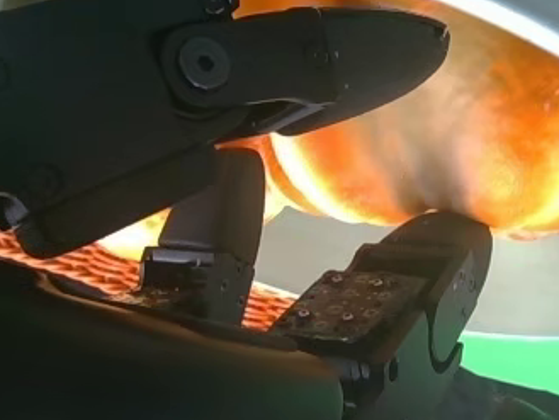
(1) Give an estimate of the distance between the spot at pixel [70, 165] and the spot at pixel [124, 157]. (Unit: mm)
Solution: 8 mm
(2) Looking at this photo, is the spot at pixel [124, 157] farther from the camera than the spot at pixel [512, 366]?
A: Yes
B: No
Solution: B
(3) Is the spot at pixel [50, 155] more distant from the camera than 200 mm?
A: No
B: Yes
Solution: A
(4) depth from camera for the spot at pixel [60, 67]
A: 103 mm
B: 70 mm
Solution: A
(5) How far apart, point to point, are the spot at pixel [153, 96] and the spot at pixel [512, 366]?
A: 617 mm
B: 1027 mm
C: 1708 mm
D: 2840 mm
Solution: A
